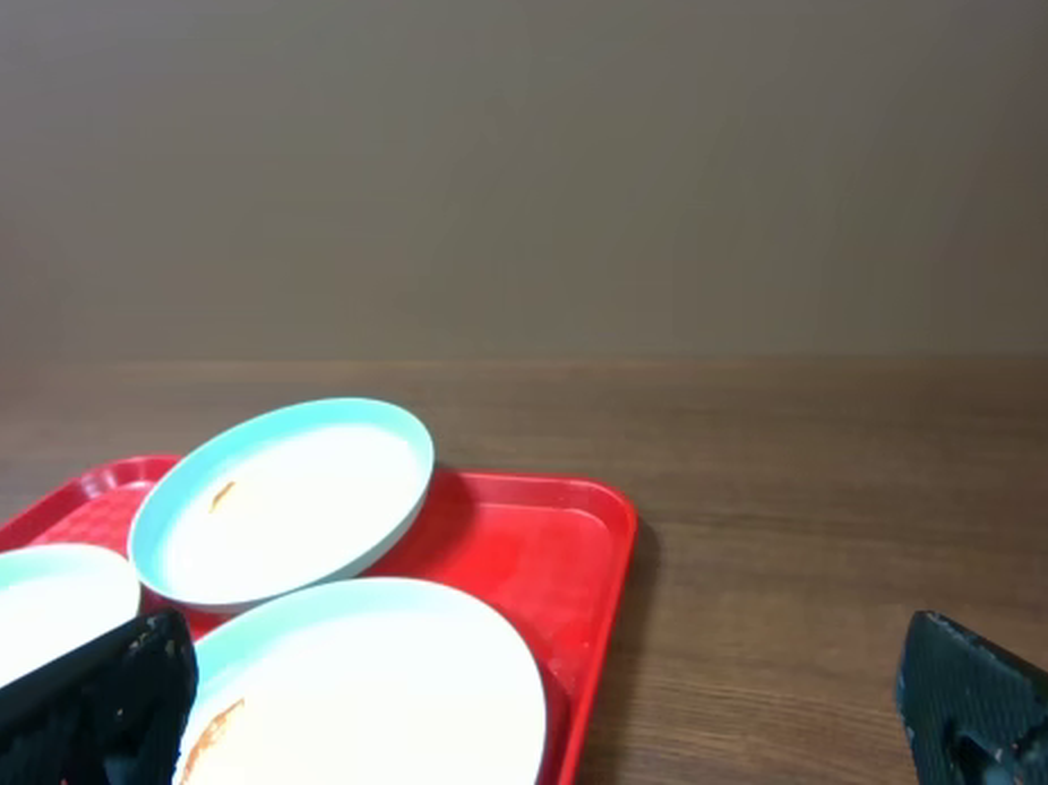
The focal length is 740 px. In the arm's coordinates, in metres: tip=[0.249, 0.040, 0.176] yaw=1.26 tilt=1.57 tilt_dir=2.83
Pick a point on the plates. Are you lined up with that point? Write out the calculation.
Plates: at (281, 503)
Where the gripper would land, going straight down: below the picture
Offset right in the picture ~ -0.188 m
Offset up in the picture ~ 0.313 m
Picture right, in the arm's axes = (cos(yaw), sin(yaw)) = (cos(1.26), sin(1.26)) = (0.306, 0.952)
Picture up, in the arm's axes = (-sin(yaw), cos(yaw)) = (-0.952, 0.306)
Move = offset right * picture right + offset up * picture up = -0.188 * (0.306, 0.952) + 0.313 * (-0.952, 0.306) = (-0.356, -0.083) m
Target = tip + move = (0.249, 0.040) + (-0.356, -0.083) = (-0.107, -0.043) m
Distance to move = sqrt((-0.356)**2 + (-0.083)**2) = 0.366 m
Lined up (within 0.02 m)? 0.366 >= 0.02, so no
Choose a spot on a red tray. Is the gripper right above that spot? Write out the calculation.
Red tray: at (580, 544)
Where the gripper would land, going straight down: below the picture
Offset right in the picture ~ -0.002 m
Offset up in the picture ~ 0.254 m
Picture right, in the arm's axes = (cos(yaw), sin(yaw)) = (cos(1.26), sin(1.26)) = (0.306, 0.952)
Picture up, in the arm's axes = (-sin(yaw), cos(yaw)) = (-0.952, 0.306)
Move = offset right * picture right + offset up * picture up = -0.002 * (0.306, 0.952) + 0.254 * (-0.952, 0.306) = (-0.242, 0.076) m
Target = tip + move = (0.249, 0.040) + (-0.242, 0.076) = (0.007, 0.116) m
Distance to move = sqrt((-0.242)**2 + 0.076**2) = 0.254 m
Lined up (within 0.02 m)? 0.254 >= 0.02, so no
